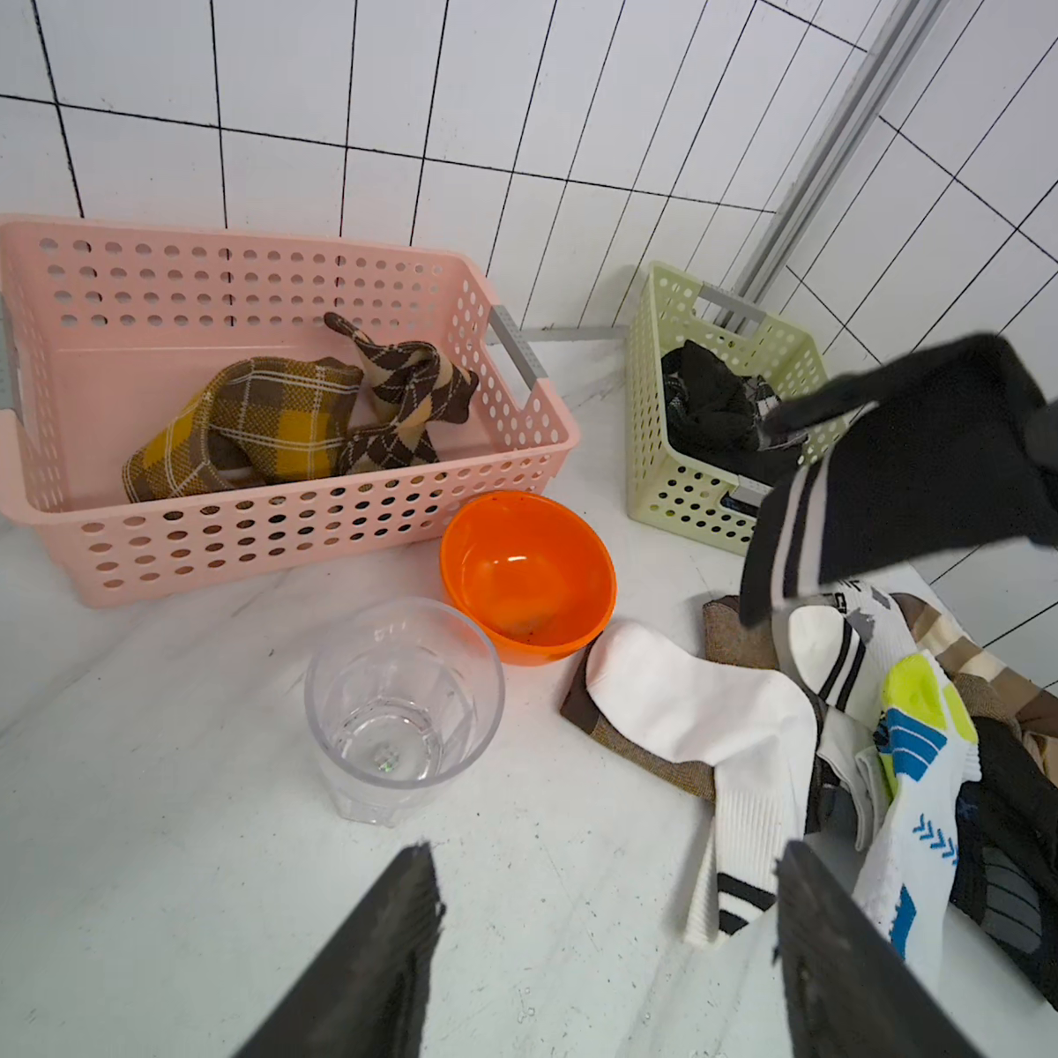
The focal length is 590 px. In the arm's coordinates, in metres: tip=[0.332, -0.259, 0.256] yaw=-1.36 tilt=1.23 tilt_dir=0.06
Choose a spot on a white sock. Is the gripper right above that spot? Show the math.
White sock: at (729, 718)
Where the gripper would land: (374, 1016)
Error right in the picture ≈ 0.181 m
Error up in the picture ≈ 0.142 m
Picture right, in the arm's axes = (cos(yaw), sin(yaw)) = (cos(-1.36), sin(-1.36)) = (0.209, -0.978)
Picture up, in the arm's axes = (-sin(yaw), cos(yaw)) = (0.978, 0.209)
Move = error right * picture right + error up * picture up = 0.181 * (0.209, -0.978) + 0.142 * (0.978, 0.209) = (0.177, -0.147) m
Goal = tip + move = (0.332, -0.259) + (0.177, -0.147) = (0.509, -0.406) m
Length of the move = sqrt(0.177^2 + (-0.147)^2) = 0.230 m
Lined up (within 0.02 m)? 0.230 >= 0.02, so no
